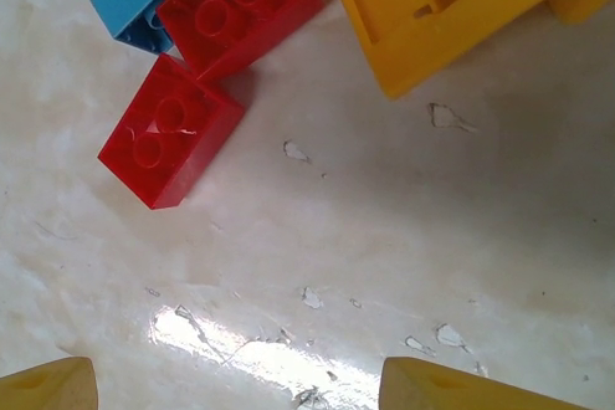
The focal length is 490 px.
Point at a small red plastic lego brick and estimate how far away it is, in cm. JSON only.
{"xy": [178, 122], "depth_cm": 17.5}
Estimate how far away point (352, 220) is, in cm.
17.3
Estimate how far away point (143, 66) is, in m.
0.204
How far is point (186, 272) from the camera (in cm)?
20.1
